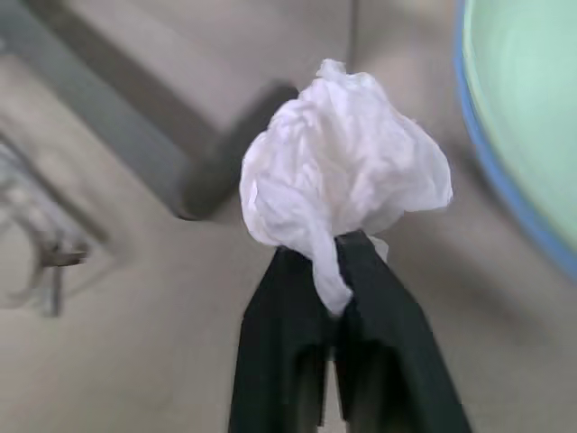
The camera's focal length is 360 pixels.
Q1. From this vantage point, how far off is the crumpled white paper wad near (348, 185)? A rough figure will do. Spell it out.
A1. Eight centimetres.

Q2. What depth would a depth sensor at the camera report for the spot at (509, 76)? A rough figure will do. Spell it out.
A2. Eleven centimetres.

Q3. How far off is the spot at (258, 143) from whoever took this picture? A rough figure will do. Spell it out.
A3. Nine centimetres.

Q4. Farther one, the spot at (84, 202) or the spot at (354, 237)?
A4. The spot at (84, 202).

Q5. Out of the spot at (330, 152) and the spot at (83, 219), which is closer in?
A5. The spot at (330, 152).

